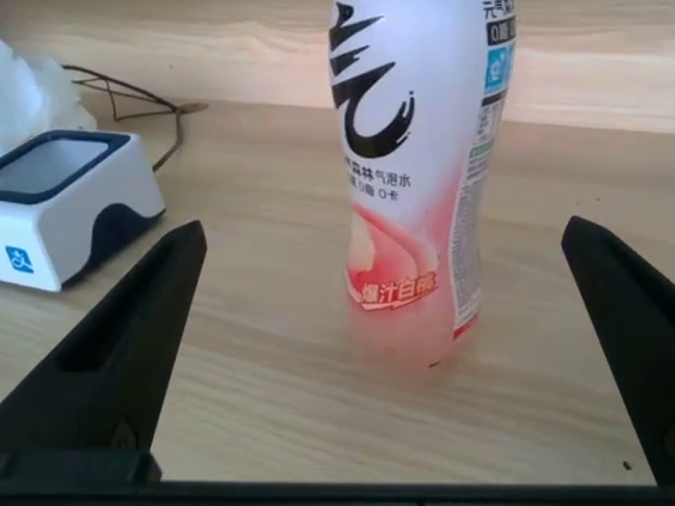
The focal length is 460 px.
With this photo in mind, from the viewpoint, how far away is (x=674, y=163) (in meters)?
0.361

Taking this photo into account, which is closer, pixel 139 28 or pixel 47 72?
pixel 47 72

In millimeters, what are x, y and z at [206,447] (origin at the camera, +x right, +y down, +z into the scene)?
(-56, 83, 197)

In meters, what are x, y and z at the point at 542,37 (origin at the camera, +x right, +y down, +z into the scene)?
(0.188, -0.198, 0.414)

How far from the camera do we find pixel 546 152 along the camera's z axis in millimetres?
392

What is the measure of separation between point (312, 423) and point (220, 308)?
0.097m

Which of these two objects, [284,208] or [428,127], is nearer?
[428,127]

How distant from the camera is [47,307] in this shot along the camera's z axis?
28.2cm

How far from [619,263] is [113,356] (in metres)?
0.102

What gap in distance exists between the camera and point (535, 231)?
30.0 cm

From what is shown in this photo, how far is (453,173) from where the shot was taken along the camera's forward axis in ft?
0.503

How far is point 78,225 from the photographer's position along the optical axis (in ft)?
0.943

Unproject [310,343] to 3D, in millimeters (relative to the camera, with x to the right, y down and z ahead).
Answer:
(-14, 47, 239)

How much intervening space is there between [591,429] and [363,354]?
10.4cm

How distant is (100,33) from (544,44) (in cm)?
57.4

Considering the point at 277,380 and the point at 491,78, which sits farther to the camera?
the point at 277,380

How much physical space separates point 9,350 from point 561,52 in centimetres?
47.9

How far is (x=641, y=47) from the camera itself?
15.20 inches

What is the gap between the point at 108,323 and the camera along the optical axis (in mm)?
86

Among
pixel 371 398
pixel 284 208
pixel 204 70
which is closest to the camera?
pixel 371 398

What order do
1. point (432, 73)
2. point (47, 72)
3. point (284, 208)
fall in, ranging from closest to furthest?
point (432, 73) → point (284, 208) → point (47, 72)

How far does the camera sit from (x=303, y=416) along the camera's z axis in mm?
205
